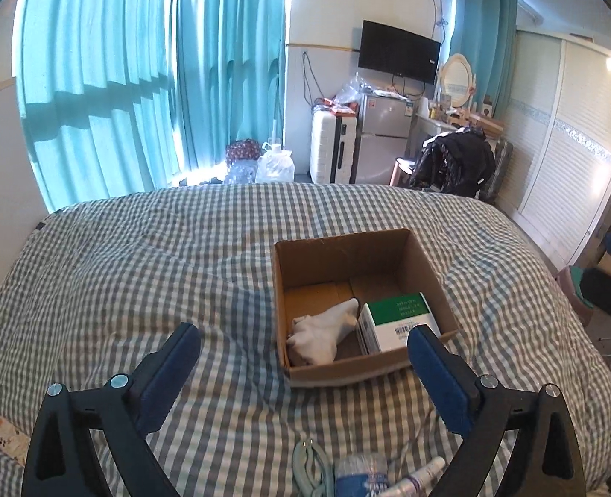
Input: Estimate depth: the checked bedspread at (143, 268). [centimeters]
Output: 39.3 centimeters.
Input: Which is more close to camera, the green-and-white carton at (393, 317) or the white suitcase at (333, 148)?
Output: The green-and-white carton.
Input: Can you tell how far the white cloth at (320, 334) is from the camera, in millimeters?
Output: 330 millimeters.
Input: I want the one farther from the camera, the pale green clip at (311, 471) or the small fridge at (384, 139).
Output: The small fridge.
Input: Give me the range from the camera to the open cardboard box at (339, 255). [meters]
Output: 0.410 meters.
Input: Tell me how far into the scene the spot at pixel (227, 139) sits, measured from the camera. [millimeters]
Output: 2143 millimeters.
